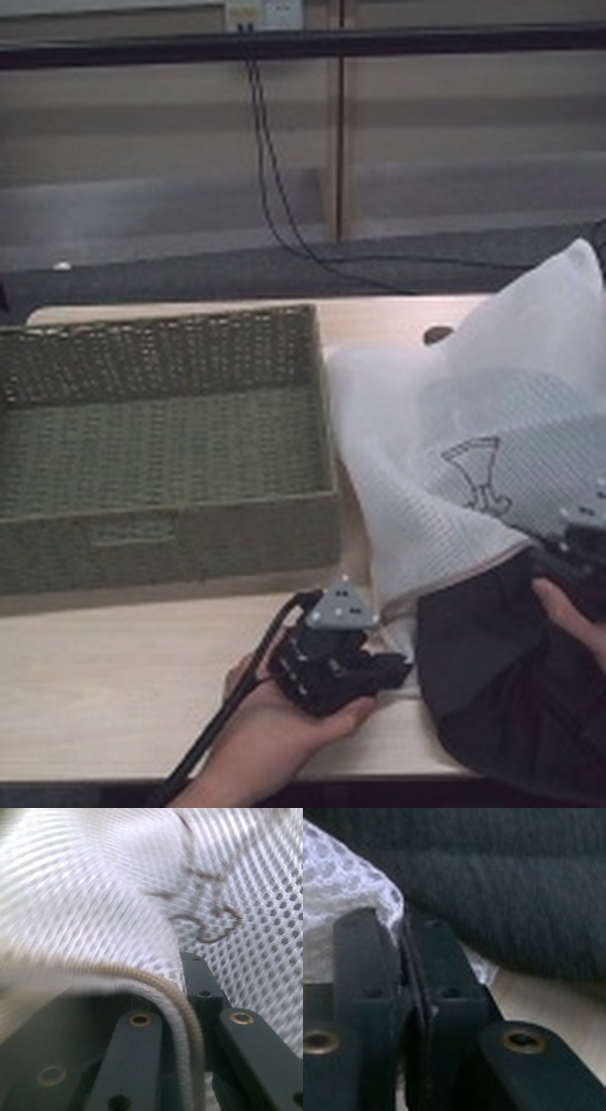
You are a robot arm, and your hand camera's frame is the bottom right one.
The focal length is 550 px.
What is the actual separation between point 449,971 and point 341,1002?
17 mm

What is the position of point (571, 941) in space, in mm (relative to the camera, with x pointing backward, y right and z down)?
(-136, 26, -4)

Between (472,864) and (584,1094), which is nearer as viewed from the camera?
(584,1094)

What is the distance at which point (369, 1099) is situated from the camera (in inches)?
2.95

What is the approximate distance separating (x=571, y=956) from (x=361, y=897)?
6.1 cm

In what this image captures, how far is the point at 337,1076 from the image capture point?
6.2cm

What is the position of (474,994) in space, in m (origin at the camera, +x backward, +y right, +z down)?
(-0.076, 0.002, 0.005)

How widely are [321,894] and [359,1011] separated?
0.027 meters

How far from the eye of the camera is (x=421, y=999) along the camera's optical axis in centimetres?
7.7

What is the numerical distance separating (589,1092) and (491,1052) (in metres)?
0.012

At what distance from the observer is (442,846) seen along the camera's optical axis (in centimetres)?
13.1

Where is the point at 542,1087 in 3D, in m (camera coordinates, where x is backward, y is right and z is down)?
(-0.065, 0.009, 0.014)

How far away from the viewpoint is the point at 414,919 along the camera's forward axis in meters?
0.095

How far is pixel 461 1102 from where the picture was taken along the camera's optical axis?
3.08 inches

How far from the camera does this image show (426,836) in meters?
0.133

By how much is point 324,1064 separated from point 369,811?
0.080 meters

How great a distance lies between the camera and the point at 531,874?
0.139 meters

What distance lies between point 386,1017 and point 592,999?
90mm

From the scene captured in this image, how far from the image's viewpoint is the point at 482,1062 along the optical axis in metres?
0.070
